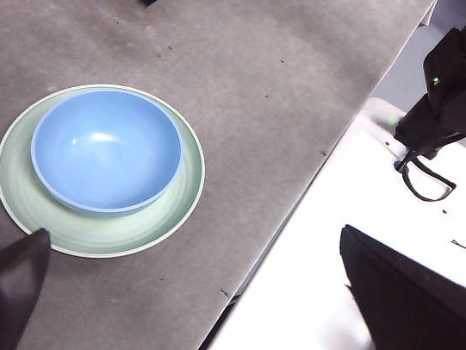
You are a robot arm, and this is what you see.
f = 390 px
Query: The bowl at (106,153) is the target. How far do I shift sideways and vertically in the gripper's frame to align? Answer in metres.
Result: left by 0.097 and down by 0.084
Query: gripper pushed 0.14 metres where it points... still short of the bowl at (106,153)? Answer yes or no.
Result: yes
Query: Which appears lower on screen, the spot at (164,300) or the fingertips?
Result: the spot at (164,300)
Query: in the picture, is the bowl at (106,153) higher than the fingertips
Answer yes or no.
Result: yes
